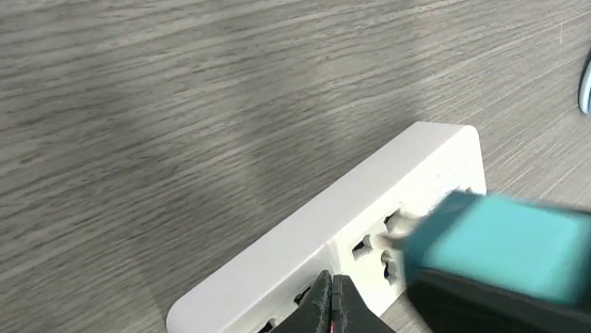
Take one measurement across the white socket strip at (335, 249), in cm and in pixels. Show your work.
Real span ≈ 5.6 cm
Edges: (303, 206), (382, 312)
Span in the image = sqrt((382 - 303)^2 + (312 - 206)^2) = 132 px
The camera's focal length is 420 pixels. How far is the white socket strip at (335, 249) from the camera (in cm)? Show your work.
Depth = focal length * real span / span in the image = 420 * 5.6 / 132 = 17.8 cm
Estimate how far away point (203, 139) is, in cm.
14.3
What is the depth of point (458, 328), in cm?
11.0
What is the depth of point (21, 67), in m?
0.106
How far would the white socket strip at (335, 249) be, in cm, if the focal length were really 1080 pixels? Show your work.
Depth = focal length * real span / span in the image = 1080 * 5.6 / 132 = 45.8 cm
